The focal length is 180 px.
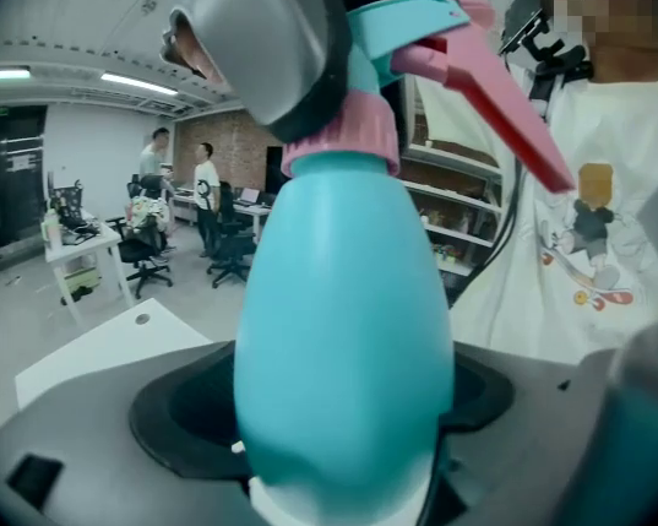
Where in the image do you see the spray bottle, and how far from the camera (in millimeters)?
(344, 329), 46 millimeters

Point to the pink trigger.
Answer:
(489, 97)

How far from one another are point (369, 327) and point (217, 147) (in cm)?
439.4

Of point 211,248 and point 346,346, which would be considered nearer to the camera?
point 346,346

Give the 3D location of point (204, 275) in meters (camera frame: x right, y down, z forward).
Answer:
(-1.681, 0.182, 2.222)

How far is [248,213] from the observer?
263.6cm

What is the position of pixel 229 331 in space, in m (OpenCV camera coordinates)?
(-0.926, 0.652, 1.570)

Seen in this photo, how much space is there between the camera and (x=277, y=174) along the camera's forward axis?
2.70m

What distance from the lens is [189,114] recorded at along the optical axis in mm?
2853

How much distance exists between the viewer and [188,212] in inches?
140.29

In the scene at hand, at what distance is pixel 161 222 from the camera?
1556mm

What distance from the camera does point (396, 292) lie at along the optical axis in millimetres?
50

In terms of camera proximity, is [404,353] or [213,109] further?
[213,109]

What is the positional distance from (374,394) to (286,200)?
6.6cm

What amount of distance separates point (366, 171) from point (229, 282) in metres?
2.54

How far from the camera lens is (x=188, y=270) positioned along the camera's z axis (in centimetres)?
221.8

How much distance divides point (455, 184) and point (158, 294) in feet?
13.09

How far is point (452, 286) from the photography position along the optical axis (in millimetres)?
2215

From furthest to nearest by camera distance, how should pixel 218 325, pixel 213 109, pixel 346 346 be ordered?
pixel 213 109 > pixel 218 325 > pixel 346 346
